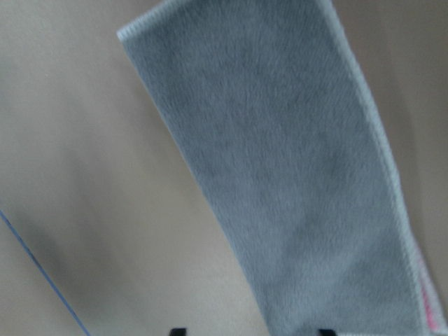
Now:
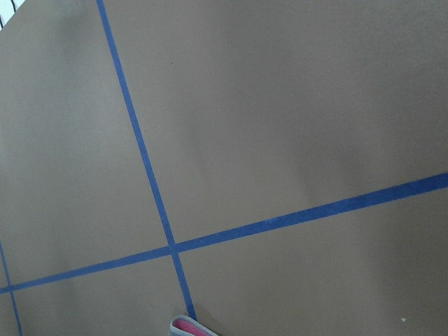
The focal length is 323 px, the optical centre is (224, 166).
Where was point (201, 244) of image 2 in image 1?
out of view
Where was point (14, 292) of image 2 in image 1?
out of view
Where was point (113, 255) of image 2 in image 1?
out of view
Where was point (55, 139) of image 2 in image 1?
out of view
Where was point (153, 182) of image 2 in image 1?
out of view
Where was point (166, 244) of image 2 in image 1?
out of view
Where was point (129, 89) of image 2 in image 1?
out of view
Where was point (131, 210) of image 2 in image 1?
out of view
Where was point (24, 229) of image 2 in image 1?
out of view
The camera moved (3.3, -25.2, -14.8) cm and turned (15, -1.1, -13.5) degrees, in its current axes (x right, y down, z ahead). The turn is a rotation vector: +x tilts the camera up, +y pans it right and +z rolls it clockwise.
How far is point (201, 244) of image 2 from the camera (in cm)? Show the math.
Match in image 1: out of view, so can't triangulate
Depth by eye: about 33.8 cm
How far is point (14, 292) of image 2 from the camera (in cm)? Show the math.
Match in image 1: out of view, so can't triangulate
Depth by eye: about 55.9 cm
